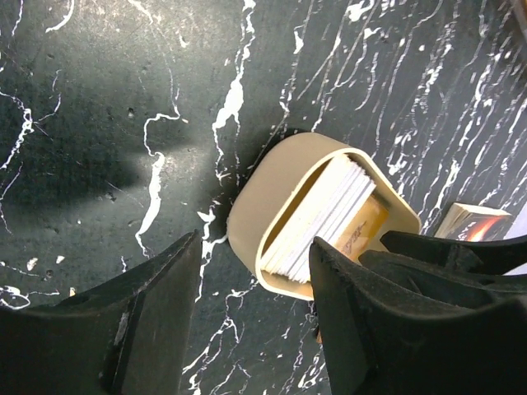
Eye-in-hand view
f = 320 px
(1) Please say distance from gripper finger tip until the tan tray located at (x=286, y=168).
A) 0.027 meters B) 0.050 meters
Solution: B) 0.050 meters
